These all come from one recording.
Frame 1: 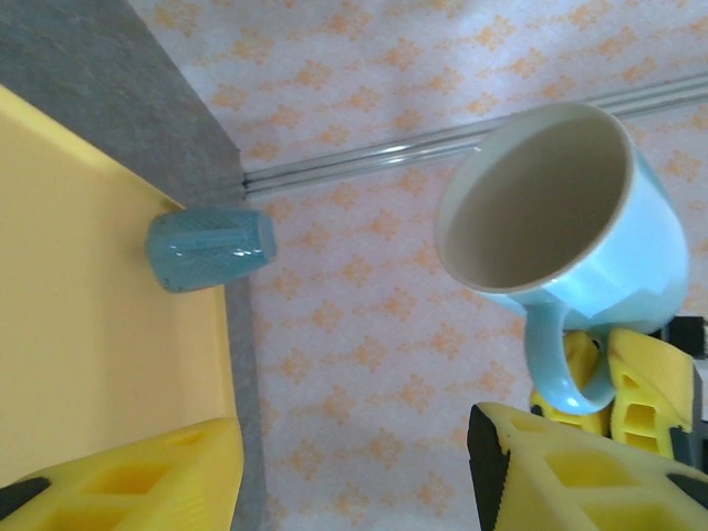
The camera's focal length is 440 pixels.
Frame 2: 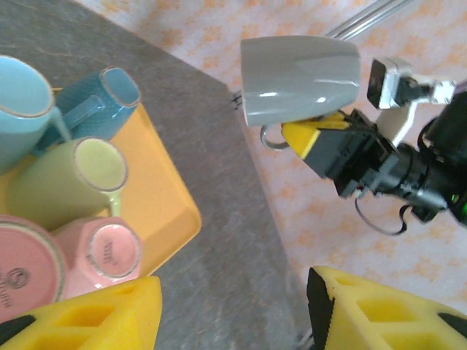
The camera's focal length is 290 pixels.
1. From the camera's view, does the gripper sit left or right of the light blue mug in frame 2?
Right.
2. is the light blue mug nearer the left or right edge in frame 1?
Right.
